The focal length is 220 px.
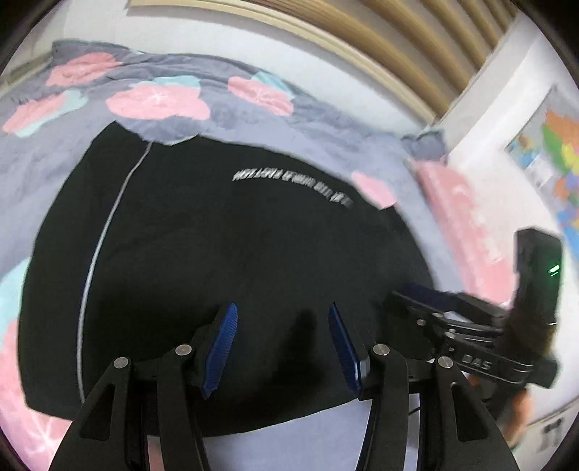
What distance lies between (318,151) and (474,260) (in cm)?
59.6

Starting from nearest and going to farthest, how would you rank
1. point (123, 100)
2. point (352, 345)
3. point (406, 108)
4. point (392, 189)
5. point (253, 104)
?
point (352, 345), point (123, 100), point (253, 104), point (392, 189), point (406, 108)

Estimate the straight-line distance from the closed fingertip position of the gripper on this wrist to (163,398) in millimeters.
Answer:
90

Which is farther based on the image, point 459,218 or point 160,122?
point 459,218

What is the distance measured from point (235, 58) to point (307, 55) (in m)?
0.251

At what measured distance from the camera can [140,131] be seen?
0.893ft

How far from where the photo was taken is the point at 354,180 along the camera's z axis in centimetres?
49.1

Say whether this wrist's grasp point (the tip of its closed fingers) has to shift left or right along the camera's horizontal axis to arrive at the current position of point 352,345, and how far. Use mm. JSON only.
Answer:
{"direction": "right", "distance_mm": 29}

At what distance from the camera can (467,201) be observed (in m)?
0.625

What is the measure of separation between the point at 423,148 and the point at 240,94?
32.08 inches

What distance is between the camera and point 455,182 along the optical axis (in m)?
0.675

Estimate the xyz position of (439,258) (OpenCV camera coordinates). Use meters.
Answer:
(0.415, 0.032, 0.496)

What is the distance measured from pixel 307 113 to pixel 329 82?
23.1 centimetres

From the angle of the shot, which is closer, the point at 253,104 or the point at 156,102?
the point at 156,102

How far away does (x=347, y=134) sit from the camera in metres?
0.651

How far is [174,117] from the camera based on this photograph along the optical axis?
32.7 centimetres

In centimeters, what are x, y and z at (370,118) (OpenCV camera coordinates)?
(37.5, -55.7, 80.9)

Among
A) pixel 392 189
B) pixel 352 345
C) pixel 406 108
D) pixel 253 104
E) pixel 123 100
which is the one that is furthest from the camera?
pixel 406 108

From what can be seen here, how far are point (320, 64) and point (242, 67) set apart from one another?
0.279 meters

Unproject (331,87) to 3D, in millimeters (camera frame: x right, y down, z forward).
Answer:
(179, -606, 685)

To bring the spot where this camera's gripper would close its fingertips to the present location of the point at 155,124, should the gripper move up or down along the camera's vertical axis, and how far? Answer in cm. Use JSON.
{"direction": "up", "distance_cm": 24.6}

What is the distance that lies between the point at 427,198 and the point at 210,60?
2.950ft

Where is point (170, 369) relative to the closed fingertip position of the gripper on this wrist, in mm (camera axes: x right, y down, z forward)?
(-41, 10, -66)

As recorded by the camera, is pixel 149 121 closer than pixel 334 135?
Yes

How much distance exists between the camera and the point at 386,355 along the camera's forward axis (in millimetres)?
75

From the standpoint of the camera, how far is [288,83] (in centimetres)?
65.0

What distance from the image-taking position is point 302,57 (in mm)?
572
